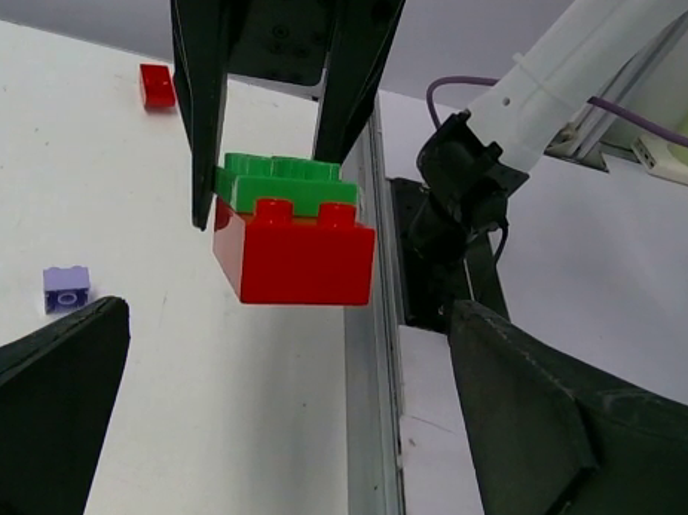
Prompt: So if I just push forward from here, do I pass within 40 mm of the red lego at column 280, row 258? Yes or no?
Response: Yes.

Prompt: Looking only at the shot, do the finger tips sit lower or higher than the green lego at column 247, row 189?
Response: Lower.

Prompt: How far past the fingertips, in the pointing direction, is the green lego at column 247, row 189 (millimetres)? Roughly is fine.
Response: Roughly 22 mm.

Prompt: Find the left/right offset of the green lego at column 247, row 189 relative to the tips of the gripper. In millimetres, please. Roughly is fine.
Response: 10 mm to the left.

